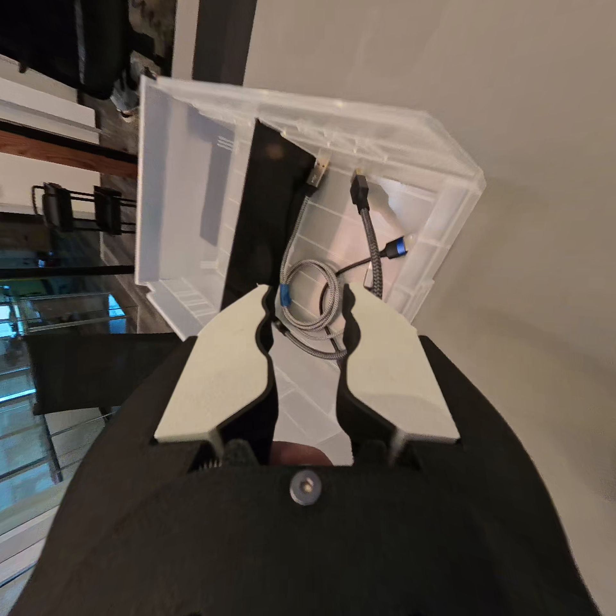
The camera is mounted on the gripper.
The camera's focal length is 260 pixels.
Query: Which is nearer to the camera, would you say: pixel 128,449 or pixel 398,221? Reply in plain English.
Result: Comparing pixel 128,449 with pixel 398,221, the nearer to the camera is pixel 128,449.
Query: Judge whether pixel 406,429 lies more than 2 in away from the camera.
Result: yes
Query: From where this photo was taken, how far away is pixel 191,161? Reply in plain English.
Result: The range from the camera to pixel 191,161 is 11.6 in.
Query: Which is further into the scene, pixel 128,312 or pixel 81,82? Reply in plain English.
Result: Of pixel 128,312 and pixel 81,82, the one farther from the camera is pixel 128,312.
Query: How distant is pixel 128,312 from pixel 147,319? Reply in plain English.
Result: The distance separating pixel 147,319 and pixel 128,312 is roughly 22.5 in.
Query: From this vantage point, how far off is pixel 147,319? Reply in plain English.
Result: The z-distance from the camera to pixel 147,319 is 110.6 in.
